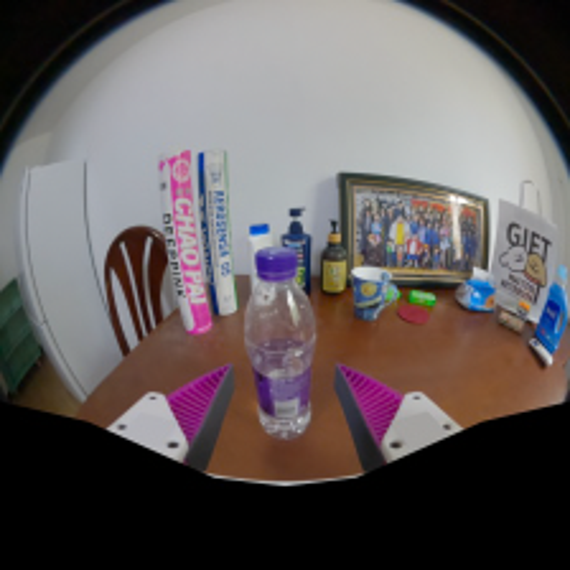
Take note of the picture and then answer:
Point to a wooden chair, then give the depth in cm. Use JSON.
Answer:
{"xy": [133, 276], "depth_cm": 67.6}

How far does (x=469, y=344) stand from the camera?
0.348m

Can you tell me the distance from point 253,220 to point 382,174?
461 mm

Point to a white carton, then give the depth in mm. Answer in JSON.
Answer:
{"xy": [222, 232], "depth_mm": 460}

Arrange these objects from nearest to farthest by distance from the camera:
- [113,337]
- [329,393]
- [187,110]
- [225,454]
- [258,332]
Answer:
[258,332]
[225,454]
[329,393]
[187,110]
[113,337]

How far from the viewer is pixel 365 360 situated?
36.7cm

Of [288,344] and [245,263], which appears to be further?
[245,263]

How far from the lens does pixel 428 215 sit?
0.581 meters

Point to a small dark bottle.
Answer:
[301,250]

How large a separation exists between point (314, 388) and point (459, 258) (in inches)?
26.35

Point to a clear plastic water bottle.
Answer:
(281, 342)

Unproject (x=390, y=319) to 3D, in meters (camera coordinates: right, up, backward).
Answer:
(0.246, -0.084, -0.481)

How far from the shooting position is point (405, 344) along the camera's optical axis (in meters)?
0.390

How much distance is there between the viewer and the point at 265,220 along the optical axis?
0.714m

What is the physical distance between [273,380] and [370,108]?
0.813 meters

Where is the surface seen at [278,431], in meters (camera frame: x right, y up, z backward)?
(-0.009, -0.175, -0.222)

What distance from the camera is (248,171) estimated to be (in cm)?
65.9

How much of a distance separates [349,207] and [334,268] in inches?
7.63

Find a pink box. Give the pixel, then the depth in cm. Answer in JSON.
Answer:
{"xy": [187, 240], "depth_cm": 38.3}

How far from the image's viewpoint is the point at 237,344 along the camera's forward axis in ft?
1.383

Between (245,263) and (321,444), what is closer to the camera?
(321,444)

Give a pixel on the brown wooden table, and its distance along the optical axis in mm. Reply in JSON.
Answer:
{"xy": [459, 382], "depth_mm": 265}

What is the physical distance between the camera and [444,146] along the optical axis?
20.50 inches
